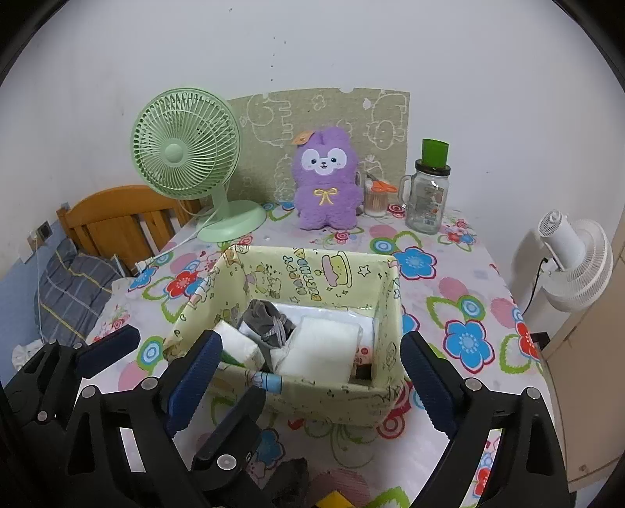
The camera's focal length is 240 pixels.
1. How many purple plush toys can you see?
There is one purple plush toy.
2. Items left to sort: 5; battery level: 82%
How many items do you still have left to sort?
I have 5 items left to sort.
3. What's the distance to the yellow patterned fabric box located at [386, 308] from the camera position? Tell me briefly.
Estimated at 21.7 centimeters.
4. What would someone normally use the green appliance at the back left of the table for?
It is a fan, normally used to blow air and keep people cool.
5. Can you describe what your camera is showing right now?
I see a table with a flowery cloth holding a cartoon-print bin of white and grey items, with a green fan, a purple plush toy and a glass jar behind it, a white fan to the right, and black gripper parts in the foreground.
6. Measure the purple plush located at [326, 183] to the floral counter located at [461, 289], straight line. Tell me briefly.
Roughly 31.1 centimeters.
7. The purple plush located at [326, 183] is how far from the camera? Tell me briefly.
Depth: 44.6 centimeters.
